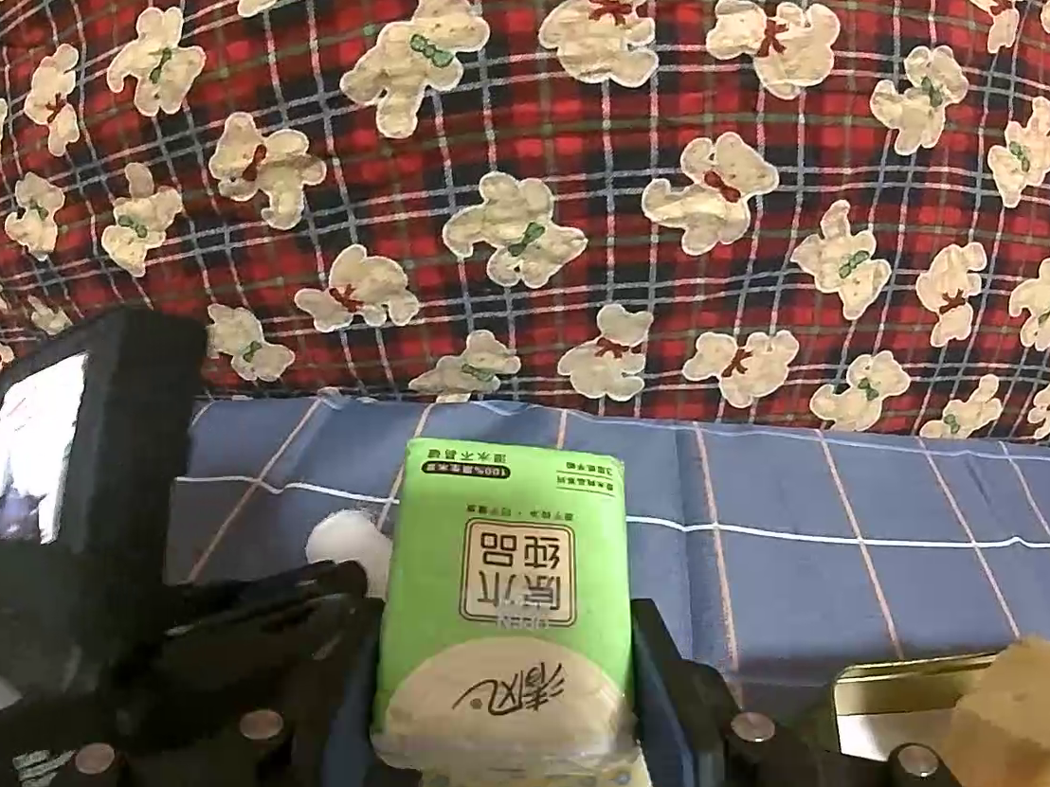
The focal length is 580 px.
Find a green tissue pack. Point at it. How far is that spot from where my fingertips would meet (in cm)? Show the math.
Where the fingertips would meet: at (507, 623), depth ≈ 12.9 cm
Green tissue pack: at (508, 624), depth ≈ 10.2 cm
Ahead = object depth - fingertip depth = 10.2 - 12.9 = -2.7 cm
Right of the fingertips ≈ 0.0 cm
Down from the fingertips ≈ -0.8 cm
Total distance = √(ahead² + right² + down²) = √((-2.7)² + 0.0² + (-0.8)²) = 2.8 cm
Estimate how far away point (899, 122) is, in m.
0.23
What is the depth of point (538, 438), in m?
0.36
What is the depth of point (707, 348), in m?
0.35
